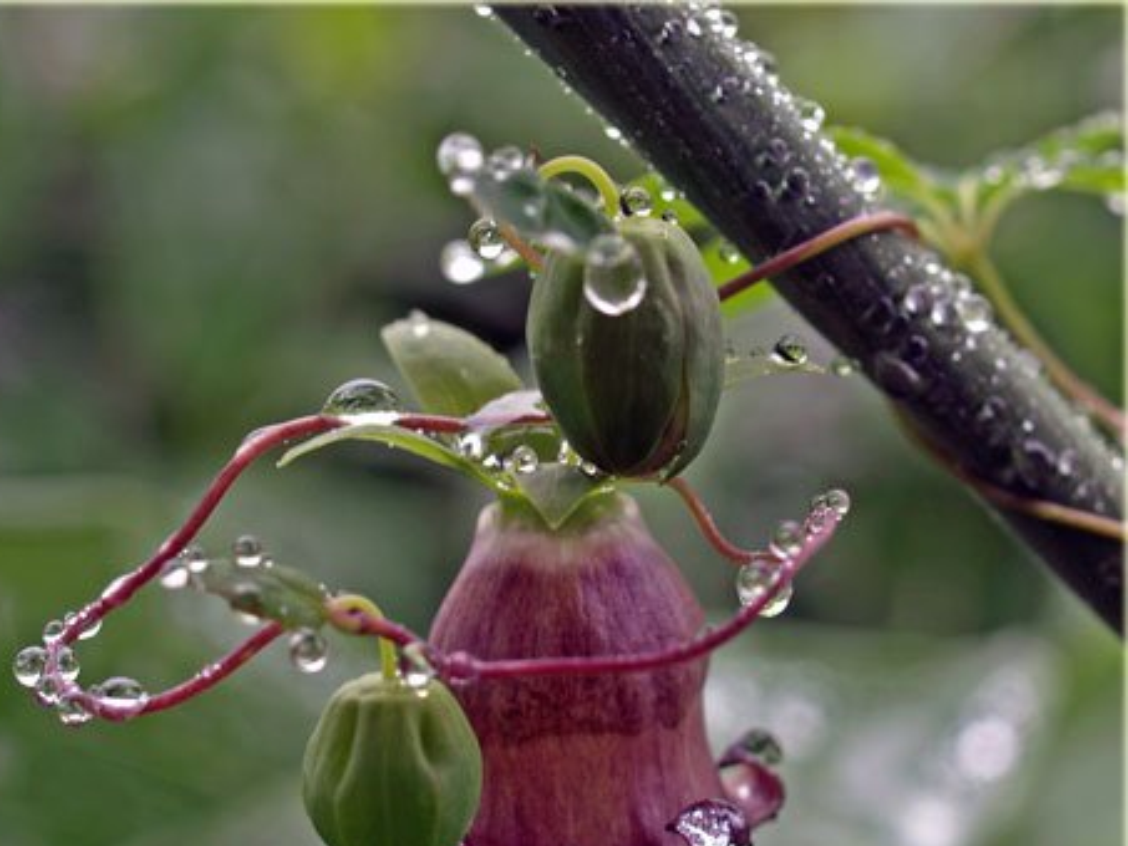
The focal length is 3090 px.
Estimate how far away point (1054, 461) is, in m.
0.254
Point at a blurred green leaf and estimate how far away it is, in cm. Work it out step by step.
Pixel: (446, 367)
Endpoints: (382, 332), (511, 391)
Size in the image = √((511 - 382)² + (391 - 332)²) = 142 px
Real size ≈ 1.1 cm
Distance from the camera = focal length × real size / size in the image = 3090 × 1.1 / 142 = 23.9 cm
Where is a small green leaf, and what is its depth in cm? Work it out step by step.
Pixel: (392, 441)
Endpoints: (285, 454), (494, 481)
Size in the image = √((494 - 285)² + (481 - 454)²) = 211 px
Real size ≈ 1.5 cm
Distance from the camera = focal length × real size / size in the image = 3090 × 1.5 / 211 = 22.0 cm
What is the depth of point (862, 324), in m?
0.243
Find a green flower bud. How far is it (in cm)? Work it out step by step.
Pixel: (631, 349)
Endpoints: (621, 225), (641, 474)
Size in the image = √((641 - 621)² + (474 - 225)²) = 250 px
Real size ≈ 1.7 cm
Distance from the camera = focal length × real size / size in the image = 3090 × 1.7 / 250 = 21.0 cm
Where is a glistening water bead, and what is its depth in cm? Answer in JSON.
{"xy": [613, 274], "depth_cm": 21.2}
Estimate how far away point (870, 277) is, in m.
0.243
